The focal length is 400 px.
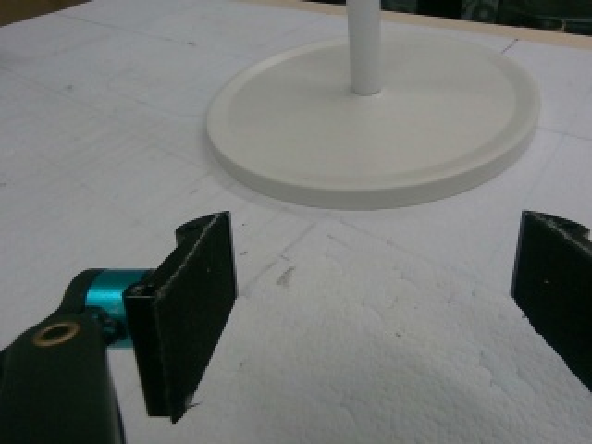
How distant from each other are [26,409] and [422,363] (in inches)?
4.33

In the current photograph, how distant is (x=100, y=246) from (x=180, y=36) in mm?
318

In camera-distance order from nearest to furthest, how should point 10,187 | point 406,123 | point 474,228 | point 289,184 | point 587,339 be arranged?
point 587,339, point 474,228, point 289,184, point 406,123, point 10,187

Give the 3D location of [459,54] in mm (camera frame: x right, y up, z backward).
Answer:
(117, 120, -277)

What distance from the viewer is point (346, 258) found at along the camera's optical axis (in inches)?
6.68

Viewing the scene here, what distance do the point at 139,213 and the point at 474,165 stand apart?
16.9cm

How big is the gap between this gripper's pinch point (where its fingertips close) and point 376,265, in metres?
0.055

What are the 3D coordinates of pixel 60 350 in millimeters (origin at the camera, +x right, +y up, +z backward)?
(-34, -19, -61)

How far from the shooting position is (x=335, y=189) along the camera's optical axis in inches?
7.40

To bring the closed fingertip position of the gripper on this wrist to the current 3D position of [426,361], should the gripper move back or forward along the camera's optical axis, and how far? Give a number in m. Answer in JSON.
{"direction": "forward", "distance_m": 0.018}

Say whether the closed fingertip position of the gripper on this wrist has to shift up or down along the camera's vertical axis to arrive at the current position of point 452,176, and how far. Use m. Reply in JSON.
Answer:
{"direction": "up", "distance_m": 0.028}

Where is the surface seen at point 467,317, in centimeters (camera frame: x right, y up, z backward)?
(6.1, -3.4, -13.8)

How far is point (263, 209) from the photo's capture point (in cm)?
20.2

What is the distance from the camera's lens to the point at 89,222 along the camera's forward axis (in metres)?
0.213

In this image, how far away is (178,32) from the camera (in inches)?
17.65

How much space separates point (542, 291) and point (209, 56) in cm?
36.1

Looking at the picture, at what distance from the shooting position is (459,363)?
12.6 centimetres

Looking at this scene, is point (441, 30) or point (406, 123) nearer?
point (406, 123)

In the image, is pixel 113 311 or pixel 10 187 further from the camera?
pixel 10 187

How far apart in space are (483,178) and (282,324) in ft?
0.397

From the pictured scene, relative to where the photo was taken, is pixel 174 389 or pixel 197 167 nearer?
pixel 174 389

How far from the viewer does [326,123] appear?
23.2 cm

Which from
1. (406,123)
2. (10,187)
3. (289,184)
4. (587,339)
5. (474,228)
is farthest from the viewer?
(10,187)

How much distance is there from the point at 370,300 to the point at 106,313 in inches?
3.88

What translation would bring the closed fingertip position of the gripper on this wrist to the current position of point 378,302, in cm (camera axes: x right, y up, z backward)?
(1.2, -2.4, -3.9)

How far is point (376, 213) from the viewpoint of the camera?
0.188 metres

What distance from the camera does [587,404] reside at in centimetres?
11.0
